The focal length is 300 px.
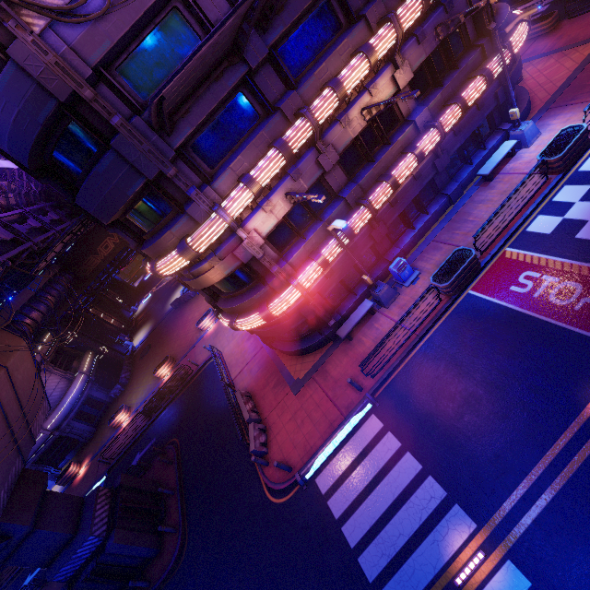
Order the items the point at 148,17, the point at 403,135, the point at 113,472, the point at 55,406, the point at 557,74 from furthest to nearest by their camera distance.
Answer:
1. the point at 55,406
2. the point at 113,472
3. the point at 557,74
4. the point at 403,135
5. the point at 148,17

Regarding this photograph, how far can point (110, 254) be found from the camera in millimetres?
33062

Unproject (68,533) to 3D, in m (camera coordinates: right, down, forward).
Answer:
(-10.84, 11.41, 14.12)

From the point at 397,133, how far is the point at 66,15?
12920 millimetres

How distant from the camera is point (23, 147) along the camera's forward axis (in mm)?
9828

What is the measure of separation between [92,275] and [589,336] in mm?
40017

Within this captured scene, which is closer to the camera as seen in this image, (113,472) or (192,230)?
(192,230)

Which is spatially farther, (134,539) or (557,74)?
(557,74)

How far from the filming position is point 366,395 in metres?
13.3

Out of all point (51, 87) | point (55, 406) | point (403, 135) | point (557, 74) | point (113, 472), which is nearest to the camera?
point (51, 87)

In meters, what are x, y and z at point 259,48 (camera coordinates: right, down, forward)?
(-1.26, -8.78, 10.51)

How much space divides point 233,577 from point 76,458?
2729 cm

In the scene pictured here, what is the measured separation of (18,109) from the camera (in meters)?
8.95

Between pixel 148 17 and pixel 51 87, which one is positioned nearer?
pixel 51 87

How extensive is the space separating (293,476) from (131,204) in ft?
44.1

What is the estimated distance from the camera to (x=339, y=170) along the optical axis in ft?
45.6

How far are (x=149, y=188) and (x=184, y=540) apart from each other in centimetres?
1729

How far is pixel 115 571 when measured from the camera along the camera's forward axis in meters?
15.0

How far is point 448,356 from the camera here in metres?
12.2

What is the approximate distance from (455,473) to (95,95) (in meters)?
16.7

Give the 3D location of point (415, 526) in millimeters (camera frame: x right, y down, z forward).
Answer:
(3909, 7534, 9586)

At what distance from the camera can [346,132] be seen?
42.6 ft

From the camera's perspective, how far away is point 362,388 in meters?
13.6
